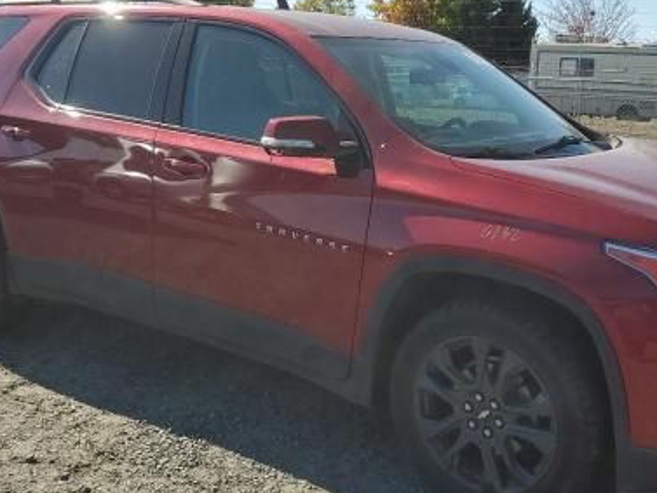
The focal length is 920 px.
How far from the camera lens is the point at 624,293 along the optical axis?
112 inches

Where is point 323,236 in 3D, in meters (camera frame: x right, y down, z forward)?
(-0.02, -0.04, 3.51)

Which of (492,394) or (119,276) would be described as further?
(119,276)

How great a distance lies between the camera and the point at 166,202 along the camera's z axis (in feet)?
13.2

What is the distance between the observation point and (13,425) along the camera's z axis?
405cm

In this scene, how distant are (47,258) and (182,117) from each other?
112cm

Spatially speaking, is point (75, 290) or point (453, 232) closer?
point (453, 232)

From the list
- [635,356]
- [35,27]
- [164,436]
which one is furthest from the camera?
[35,27]

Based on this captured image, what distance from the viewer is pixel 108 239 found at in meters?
4.31

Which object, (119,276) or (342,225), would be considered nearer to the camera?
(342,225)

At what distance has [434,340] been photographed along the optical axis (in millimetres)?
3309

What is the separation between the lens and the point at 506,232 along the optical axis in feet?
10.0

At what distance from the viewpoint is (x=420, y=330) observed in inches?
132

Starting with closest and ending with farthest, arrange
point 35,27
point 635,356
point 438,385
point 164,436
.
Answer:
point 635,356 < point 438,385 < point 164,436 < point 35,27

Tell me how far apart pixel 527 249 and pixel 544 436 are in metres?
0.64

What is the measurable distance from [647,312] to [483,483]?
35.4 inches

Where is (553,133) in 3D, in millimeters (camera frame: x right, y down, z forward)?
(991, -499, 4015)

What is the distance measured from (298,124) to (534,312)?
3.55ft

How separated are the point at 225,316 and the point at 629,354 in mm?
1741

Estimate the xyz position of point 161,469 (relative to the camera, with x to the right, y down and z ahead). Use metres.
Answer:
(-0.66, 0.88, 3.63)

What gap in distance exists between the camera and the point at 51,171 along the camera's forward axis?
4.49 m

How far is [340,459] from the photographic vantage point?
12.4 feet

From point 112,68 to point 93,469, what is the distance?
75.1 inches
